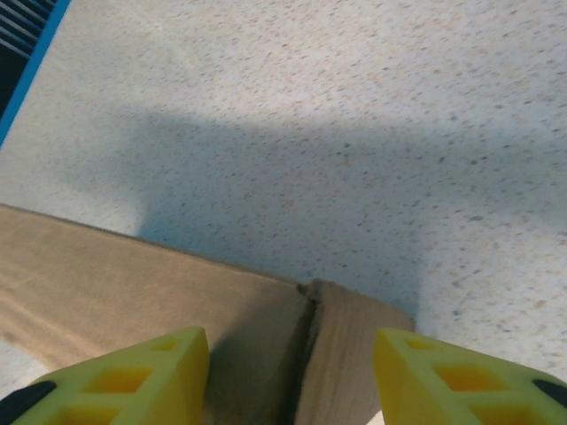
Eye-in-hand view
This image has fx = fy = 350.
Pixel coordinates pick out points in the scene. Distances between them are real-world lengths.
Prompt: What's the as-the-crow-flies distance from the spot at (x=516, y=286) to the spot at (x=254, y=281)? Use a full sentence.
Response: The straight-line distance between the spot at (x=516, y=286) and the spot at (x=254, y=281) is 17.7 cm.

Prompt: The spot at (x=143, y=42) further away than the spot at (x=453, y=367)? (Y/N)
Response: Y.

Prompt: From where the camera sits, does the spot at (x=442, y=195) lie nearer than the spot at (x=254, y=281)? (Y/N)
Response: N.

